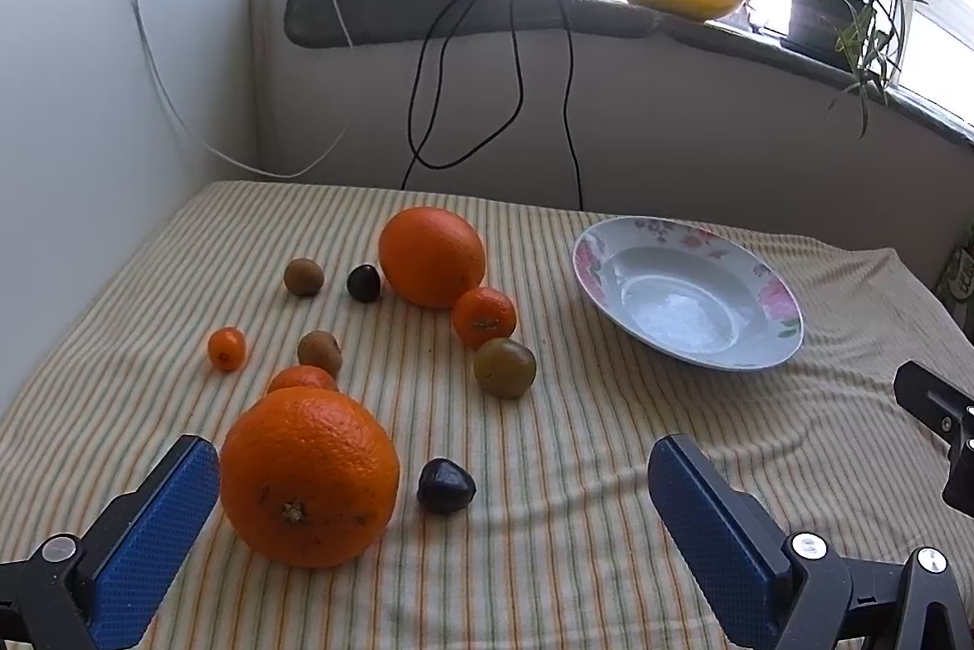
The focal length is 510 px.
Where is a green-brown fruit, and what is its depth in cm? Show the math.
Location: (504, 369)
Endpoints: (475, 355), (532, 383)
Apparent span = sqrt((532 - 475)^2 + (383 - 355)^2) = 64 px
Real span ≈ 3.4 cm
Distance from the camera = focal length * real span / apparent span = 510 * 3.4 / 64 = 27.1 cm
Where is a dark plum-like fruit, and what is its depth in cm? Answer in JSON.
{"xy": [445, 485], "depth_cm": 20.6}
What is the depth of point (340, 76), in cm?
54.4
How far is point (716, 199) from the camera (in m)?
0.588
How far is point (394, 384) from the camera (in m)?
0.280
